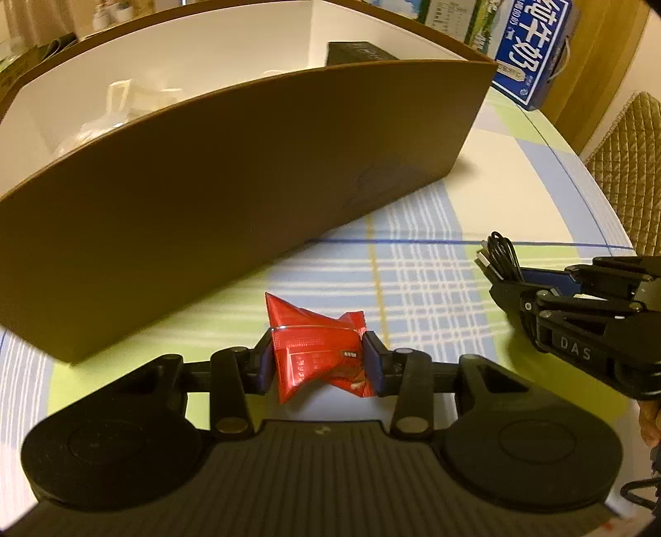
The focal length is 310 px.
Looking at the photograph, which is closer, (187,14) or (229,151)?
(229,151)

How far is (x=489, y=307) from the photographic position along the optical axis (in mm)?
192

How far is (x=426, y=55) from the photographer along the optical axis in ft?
0.681

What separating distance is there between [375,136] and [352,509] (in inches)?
6.41

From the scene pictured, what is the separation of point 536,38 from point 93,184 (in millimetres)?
568

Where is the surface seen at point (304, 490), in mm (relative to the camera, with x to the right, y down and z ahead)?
(-3, 40, 43)

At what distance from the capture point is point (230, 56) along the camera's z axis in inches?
11.03

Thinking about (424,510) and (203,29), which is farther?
(203,29)

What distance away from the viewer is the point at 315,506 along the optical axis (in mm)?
39

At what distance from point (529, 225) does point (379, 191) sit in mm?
159

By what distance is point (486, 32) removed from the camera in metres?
0.363

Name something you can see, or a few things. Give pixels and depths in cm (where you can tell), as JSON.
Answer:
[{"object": "brown box", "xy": [231, 174], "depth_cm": 12.0}, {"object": "quilted chair", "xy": [628, 165]}, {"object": "cable", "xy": [500, 256]}, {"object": "black box", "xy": [360, 52], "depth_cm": 21.9}, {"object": "crumpled red snack packet", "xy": [317, 347], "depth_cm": 13.2}]

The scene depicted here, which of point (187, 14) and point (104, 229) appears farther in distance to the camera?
point (187, 14)

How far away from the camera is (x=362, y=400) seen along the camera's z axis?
0.501ft

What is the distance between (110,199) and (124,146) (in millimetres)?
22

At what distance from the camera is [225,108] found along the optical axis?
0.309ft

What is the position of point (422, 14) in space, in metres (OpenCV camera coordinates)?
(0.125, -0.310, 0.276)

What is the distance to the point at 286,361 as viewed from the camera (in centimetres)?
12.6
